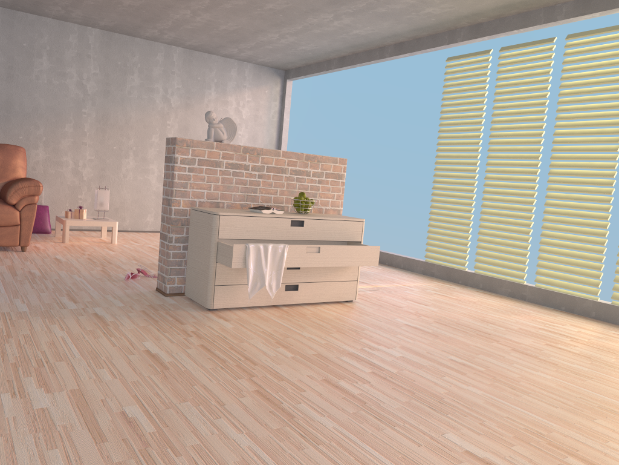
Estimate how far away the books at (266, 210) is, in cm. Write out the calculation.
Opposite edges: (248, 208), (283, 212)
Real size ≈ 23.7 cm
Size in pixels = √((283 − 248)² + (212 − 208)²) = 35 px
Focal length ≈ 540 px
Depth = focal length × real size ÷ size in pixels = 540 × 23.7 ÷ 35 = 365.7 cm
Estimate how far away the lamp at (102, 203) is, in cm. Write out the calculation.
Opposite edges: (102, 188), (100, 219)
Real size ≈ 34.9 cm
Size in pixels = √((102 − 100)² + (219 − 188)²) = 31 px
Depth = focal length × real size ÷ size in pixels = 540 × 34.9 ÷ 31 = 607.9 cm
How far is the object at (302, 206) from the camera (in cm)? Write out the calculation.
Opposite edges: (292, 203), (314, 203)
Real size ≈ 15.8 cm
Size in pixels = 314 − 292 = 22 px
Depth = focal length × real size ÷ size in pixels = 540 × 15.8 ÷ 22 = 387.8 cm
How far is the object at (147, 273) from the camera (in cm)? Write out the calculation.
Opposite edges: (136, 267), (157, 277)
Real size ≈ 17.9 cm
Size in pixels = √((157 − 136)² + (277 − 267)²) = 23 px
Depth = focal length × real size ÷ size in pixels = 540 × 17.9 ÷ 23 = 420.3 cm
